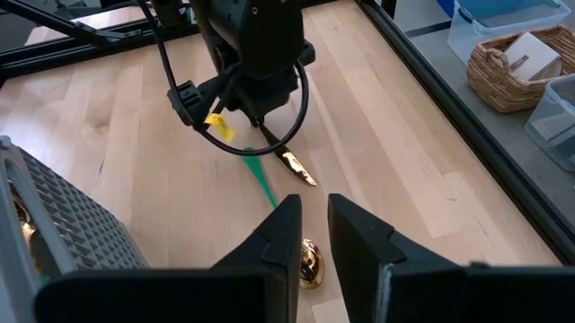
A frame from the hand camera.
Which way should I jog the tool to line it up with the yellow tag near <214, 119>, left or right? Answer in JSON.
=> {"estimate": "left"}
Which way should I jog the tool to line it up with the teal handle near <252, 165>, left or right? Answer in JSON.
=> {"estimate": "left"}
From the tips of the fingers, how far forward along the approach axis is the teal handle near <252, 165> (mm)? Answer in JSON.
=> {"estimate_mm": 262}
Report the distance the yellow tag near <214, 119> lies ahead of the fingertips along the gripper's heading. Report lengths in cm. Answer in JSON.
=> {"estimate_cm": 22.1}
